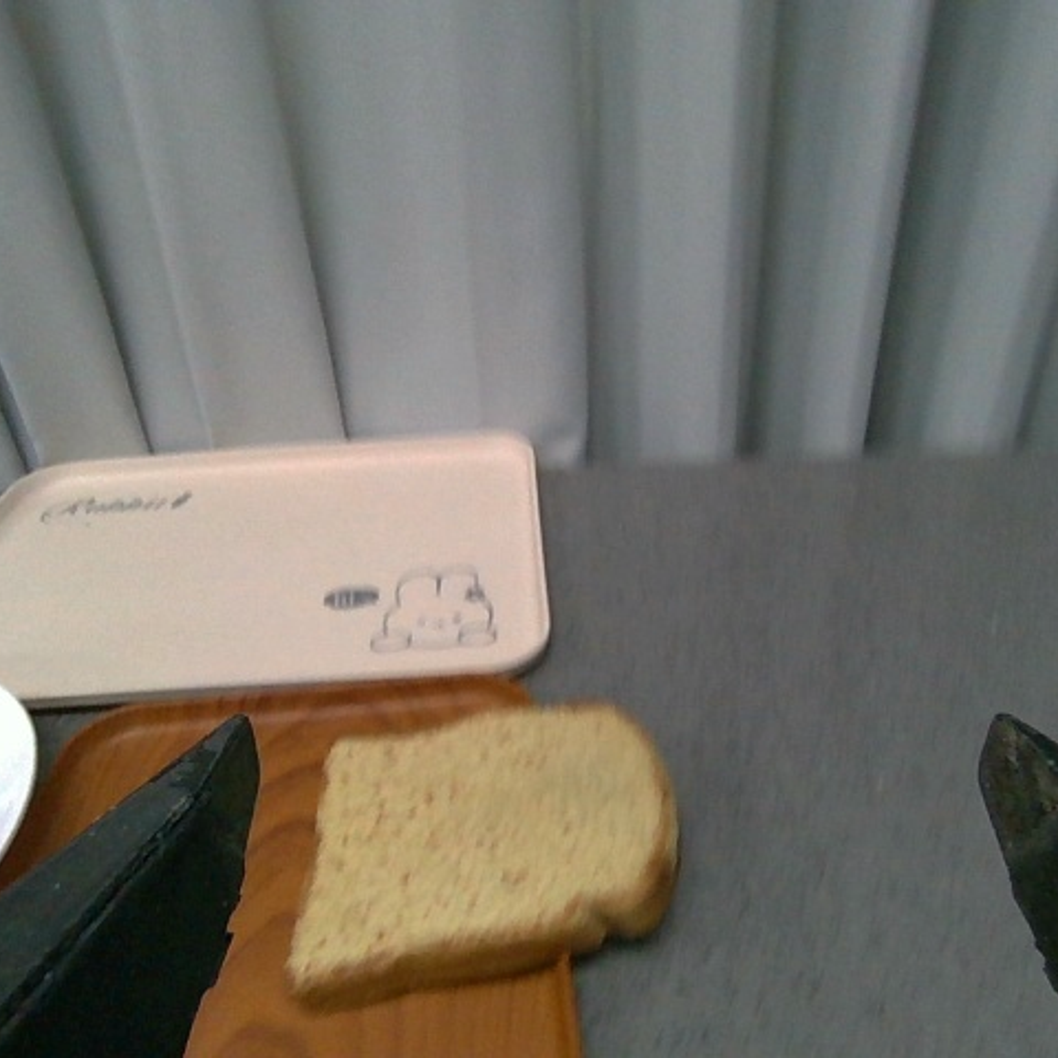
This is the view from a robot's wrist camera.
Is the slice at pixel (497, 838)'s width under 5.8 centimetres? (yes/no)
No.
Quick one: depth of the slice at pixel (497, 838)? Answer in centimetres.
33.1
